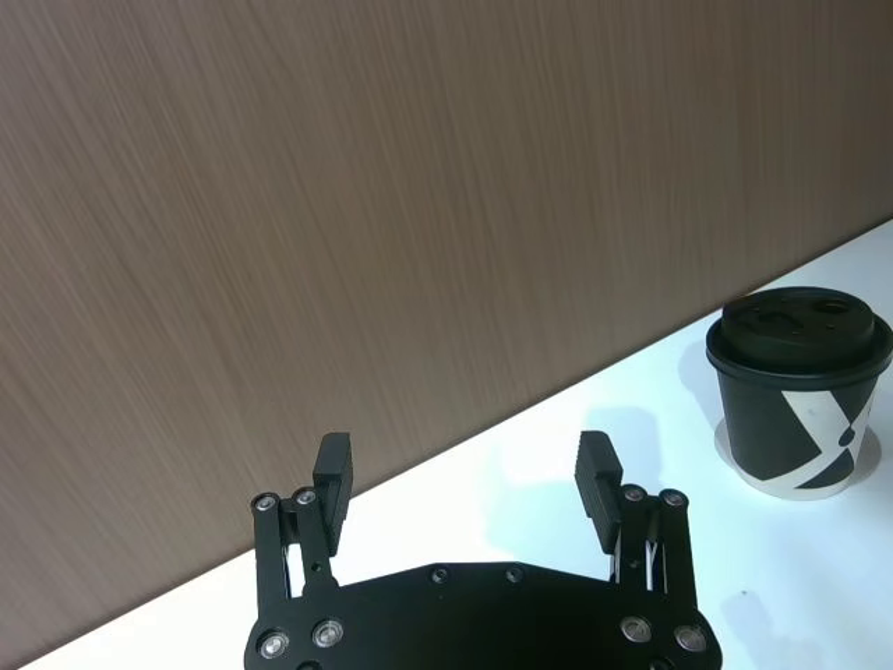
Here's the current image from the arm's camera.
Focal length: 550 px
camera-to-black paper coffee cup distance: 27.6 cm.
